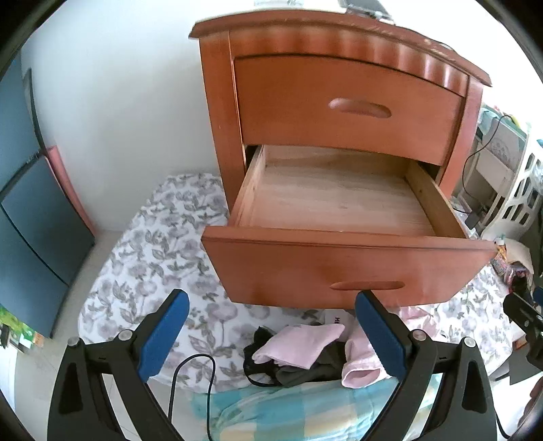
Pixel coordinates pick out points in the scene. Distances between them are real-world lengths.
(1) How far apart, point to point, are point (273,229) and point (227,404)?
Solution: 0.322 m.
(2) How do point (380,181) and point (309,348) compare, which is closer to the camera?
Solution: Point (309,348).
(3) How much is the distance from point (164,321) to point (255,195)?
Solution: 0.306 m.
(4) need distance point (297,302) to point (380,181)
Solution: 0.326 m.
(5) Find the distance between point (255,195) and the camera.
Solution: 0.363 m.
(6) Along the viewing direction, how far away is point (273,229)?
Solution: 0.194 m.
